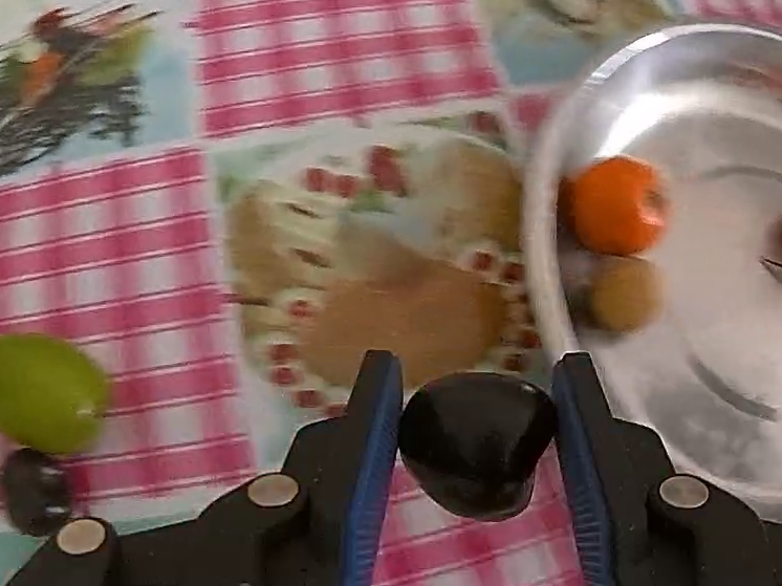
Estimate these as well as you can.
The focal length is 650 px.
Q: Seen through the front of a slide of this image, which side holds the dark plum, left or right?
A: Left.
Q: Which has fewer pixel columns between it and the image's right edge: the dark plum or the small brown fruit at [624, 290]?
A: The small brown fruit.
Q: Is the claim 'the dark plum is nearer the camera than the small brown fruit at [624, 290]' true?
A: Yes.
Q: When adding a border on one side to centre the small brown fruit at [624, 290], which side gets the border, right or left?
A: Right.
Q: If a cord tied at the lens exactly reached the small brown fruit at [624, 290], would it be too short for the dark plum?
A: No.
